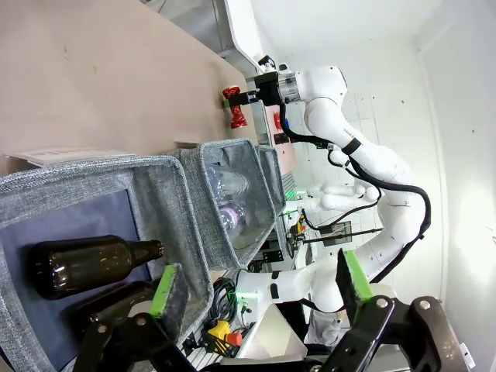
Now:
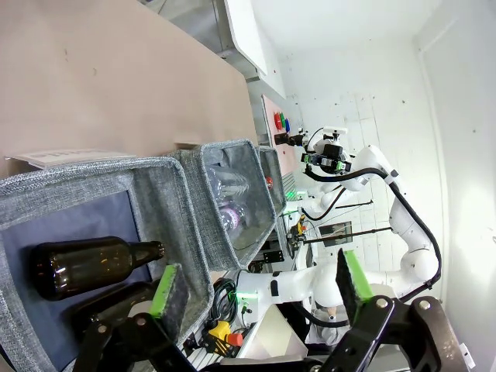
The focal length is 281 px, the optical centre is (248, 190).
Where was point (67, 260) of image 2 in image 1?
[66, 258]
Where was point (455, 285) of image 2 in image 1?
[454, 285]
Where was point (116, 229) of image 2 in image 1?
[116, 227]
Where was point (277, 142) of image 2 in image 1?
[276, 142]
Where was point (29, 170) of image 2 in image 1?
[28, 168]
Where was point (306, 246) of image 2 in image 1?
[305, 245]
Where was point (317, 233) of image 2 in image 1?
[316, 233]
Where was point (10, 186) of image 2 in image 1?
[9, 184]
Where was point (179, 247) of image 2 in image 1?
[178, 246]
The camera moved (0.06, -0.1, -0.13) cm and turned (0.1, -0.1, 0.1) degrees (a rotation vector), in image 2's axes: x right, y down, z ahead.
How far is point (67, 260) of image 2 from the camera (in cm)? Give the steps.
Match in image 1: (66, 258)
Lens distortion: too large to triangulate
Estimated depth ≈ 22.3 cm
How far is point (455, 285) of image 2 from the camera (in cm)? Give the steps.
Match in image 1: (454, 285)
Lens distortion: too large to triangulate
Estimated depth ≈ 306.4 cm
